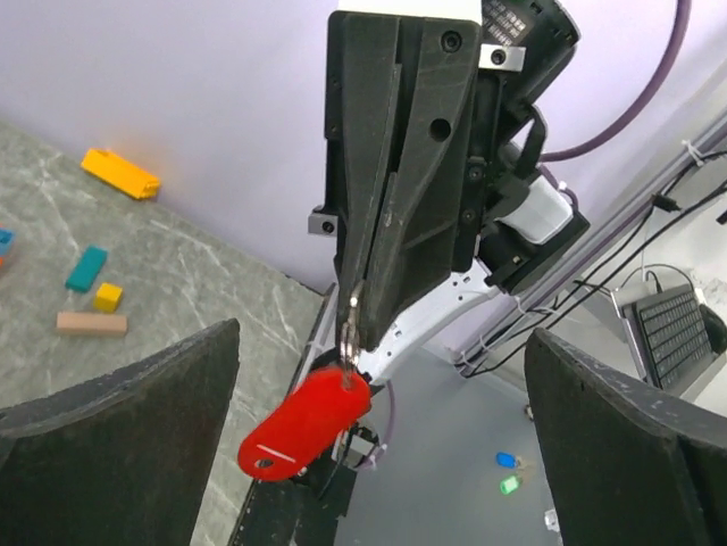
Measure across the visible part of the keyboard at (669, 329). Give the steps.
Physical size ≈ 13.9 cm
Opposite edges: (656, 294), (689, 383)
Apparent size = √((689 - 656)² + (383 - 294)²) = 95 px
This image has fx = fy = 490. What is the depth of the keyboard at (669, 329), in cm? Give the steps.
Distance from the camera = focal length · physical size / apparent size = 490 · 13.9 / 95 = 71.7 cm
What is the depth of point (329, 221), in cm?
22.4
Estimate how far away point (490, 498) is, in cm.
78.3
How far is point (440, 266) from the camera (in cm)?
20.8
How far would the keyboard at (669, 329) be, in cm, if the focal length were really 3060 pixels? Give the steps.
Distance from the camera = focal length · physical size / apparent size = 3060 · 13.9 / 95 = 447.7 cm
